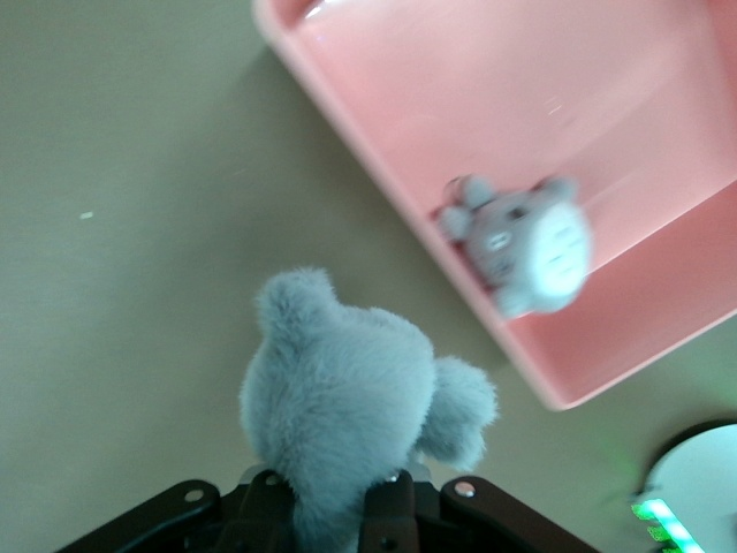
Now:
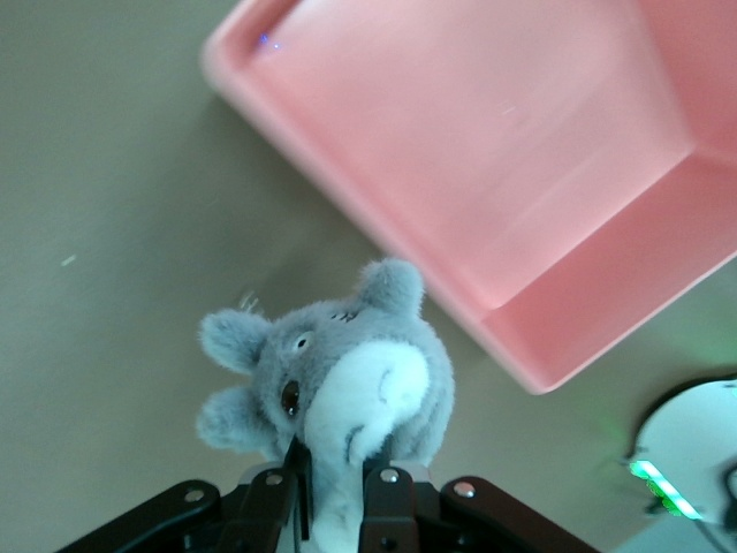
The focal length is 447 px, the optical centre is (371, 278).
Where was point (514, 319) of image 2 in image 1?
[537, 331]
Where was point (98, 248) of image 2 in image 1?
[118, 206]
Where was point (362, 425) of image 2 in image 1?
moved
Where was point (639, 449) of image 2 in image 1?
[650, 488]
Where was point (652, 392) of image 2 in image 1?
[670, 427]
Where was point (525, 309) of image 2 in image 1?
[550, 321]
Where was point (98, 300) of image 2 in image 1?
[112, 260]
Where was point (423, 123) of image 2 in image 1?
[466, 113]
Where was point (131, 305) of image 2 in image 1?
[145, 270]
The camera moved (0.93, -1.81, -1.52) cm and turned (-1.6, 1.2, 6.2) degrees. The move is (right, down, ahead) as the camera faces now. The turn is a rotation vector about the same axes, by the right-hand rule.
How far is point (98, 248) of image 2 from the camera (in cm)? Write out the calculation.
In image 1: (118, 206)
Lens distortion: small
With the camera's turn undone = (118, 206) rotated by (1.6, -1.2, -6.2) degrees = (97, 221)
Parallax in y = 221 - 248 = -27 px
Pixels from centre = 221 - 278 = -57 px
Depth = (focal length * move down - pixels from centre * move ahead) / parallax = (447 * (-1.81) - (-57) * (-1.52)) / (-27) = (-809.07 - 86.64) / (-27) = -895.71 / (-27) = 33.2 cm
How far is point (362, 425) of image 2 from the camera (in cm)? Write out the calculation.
In image 1: it moved, so can't triangulate
Depth: about 12.9 cm
